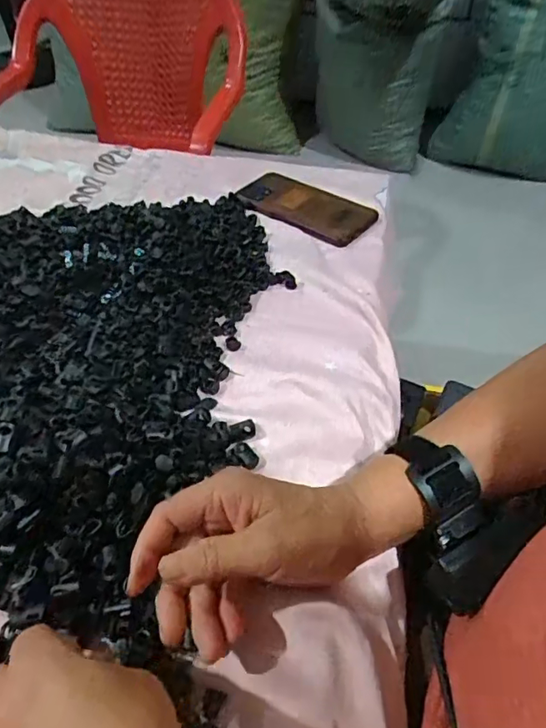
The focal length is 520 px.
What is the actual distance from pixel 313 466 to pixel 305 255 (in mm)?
259

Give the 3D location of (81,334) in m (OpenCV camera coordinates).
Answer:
(-0.168, -0.026, 0.458)

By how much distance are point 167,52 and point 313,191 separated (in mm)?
586

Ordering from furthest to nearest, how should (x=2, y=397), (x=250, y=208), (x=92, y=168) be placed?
(x=92, y=168) → (x=250, y=208) → (x=2, y=397)

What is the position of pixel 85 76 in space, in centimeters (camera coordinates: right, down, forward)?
(-39.2, -60.1, 109.0)

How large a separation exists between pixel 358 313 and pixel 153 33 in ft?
2.699

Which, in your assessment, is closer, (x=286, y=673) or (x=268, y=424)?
(x=286, y=673)

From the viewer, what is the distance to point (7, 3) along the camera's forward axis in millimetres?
2277

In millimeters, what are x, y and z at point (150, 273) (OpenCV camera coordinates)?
(-116, -86, 494)

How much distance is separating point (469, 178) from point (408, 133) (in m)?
0.276

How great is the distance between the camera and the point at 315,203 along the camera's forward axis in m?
0.616

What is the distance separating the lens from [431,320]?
1.958m

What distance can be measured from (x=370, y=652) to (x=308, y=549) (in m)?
0.088

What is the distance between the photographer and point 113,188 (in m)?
0.654

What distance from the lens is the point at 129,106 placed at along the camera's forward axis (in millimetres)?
1073

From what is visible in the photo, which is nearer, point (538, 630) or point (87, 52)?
point (538, 630)

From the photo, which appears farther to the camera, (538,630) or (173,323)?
(173,323)

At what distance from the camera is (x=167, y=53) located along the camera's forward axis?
100.2 centimetres

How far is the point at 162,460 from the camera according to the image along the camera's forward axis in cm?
36.0

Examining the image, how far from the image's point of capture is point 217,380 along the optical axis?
435mm

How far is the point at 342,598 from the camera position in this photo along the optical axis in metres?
0.313

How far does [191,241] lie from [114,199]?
18.8 cm

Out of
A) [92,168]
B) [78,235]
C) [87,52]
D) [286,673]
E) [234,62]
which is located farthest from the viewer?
[87,52]
